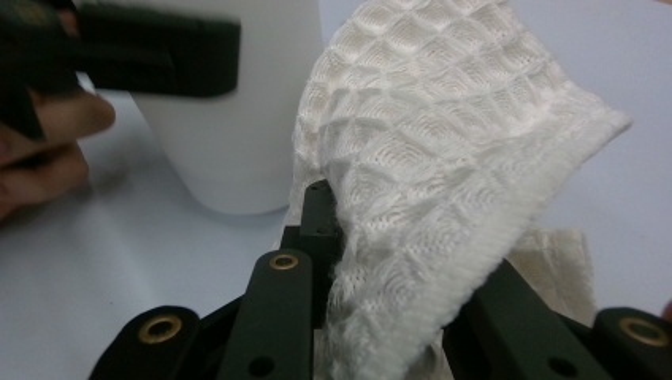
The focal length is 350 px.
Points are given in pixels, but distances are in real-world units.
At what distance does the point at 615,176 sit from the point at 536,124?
13.4cm

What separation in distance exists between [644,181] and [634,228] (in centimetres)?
3.3

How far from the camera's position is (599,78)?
0.23 m

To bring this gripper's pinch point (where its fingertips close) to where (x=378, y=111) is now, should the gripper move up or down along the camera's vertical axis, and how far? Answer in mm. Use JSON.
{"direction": "up", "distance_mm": 27}

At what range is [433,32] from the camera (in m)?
0.10

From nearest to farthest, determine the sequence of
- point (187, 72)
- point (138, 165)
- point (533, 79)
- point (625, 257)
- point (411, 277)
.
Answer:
point (411, 277)
point (533, 79)
point (187, 72)
point (625, 257)
point (138, 165)

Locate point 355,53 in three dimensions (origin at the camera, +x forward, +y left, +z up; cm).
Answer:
(11.1, -0.7, 4.4)

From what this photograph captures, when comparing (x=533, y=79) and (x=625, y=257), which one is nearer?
(x=533, y=79)

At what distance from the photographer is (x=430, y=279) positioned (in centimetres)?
6.4

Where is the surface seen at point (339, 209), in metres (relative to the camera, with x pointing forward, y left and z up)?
(0.088, -0.001, -0.005)

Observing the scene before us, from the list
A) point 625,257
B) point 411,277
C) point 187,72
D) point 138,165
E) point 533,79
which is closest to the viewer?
point 411,277

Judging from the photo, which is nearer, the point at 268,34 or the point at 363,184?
the point at 363,184

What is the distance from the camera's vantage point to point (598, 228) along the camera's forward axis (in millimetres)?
162

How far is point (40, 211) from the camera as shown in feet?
0.63

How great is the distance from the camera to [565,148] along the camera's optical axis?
7.4 centimetres

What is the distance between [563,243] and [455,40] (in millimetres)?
64

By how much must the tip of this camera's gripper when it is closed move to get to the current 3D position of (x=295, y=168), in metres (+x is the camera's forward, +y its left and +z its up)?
(0.014, 0.023, 0.014)

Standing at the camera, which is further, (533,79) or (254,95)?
(254,95)

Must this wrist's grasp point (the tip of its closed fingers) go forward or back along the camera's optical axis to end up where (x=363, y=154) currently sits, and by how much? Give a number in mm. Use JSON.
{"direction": "back", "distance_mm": 24}

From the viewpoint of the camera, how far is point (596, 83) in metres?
0.23

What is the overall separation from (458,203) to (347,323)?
34 millimetres

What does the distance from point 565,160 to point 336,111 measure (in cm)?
5.9

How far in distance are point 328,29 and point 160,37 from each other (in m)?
0.21

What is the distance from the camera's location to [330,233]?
0.273ft

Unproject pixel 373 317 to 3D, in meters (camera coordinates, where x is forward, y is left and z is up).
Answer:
(0.066, -0.007, -0.025)

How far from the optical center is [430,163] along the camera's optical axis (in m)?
0.08

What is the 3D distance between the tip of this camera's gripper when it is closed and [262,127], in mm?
54
